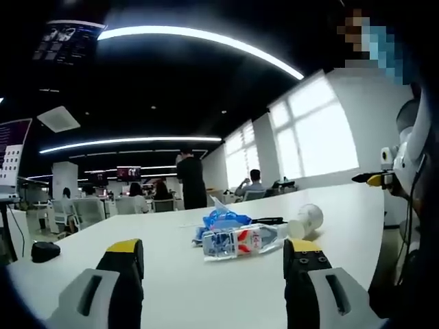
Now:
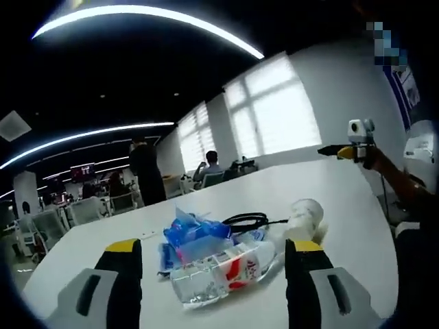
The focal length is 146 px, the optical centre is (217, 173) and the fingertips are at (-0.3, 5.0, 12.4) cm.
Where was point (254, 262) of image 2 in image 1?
[258, 234]
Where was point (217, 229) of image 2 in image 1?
[241, 217]
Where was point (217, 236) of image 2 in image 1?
[241, 222]
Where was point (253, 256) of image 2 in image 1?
[258, 229]
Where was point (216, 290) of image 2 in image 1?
[229, 249]
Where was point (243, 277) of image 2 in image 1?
[249, 243]
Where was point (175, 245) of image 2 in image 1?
[210, 224]
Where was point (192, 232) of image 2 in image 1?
[223, 215]
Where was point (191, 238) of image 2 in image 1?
[222, 218]
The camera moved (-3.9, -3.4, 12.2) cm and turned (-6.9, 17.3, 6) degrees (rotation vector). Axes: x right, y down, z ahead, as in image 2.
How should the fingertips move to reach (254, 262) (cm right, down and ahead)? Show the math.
Same point in image 1: (258, 234)
Lens distortion: too large to triangulate
Depth by eye ≈ 15.8 cm
Right of the camera ≈ 4.9 cm
Down from the camera ≈ 11.6 cm
Offset = (right, down, depth) - fingertips = (4.9, 11.6, 15.8) - (-0.3, 5.0, 12.4) = (5.2, 6.6, 3.4) cm
Between the fingers? no
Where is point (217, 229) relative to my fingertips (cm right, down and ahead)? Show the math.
Same point in image 1: (241, 217)
Lens distortion: small
Corrected for the turn = (241, 217) rotated by (6.9, -17.3, -6) degrees = (200, 198)
Shift in y = 198 - 229 = -31 px
Pixels from centre = 198 - 173 = 25 px
Depth = (focal length * move down - pixels from centre * move ahead) / shift = (146 * (-3.4) - 25 * 12.2) / (-31) = (-496.4 - 305) / (-31) = -801.4 / (-31) = 25.9 cm
Right of the camera ≈ 0.0 cm
Down from the camera ≈ 10.5 cm
Offset = (right, down, depth) - fingertips = (0.0, 10.5, 25.9) - (-0.3, 5.0, 12.4) = (0.3, 5.5, 13.5) cm
Between the fingers? no
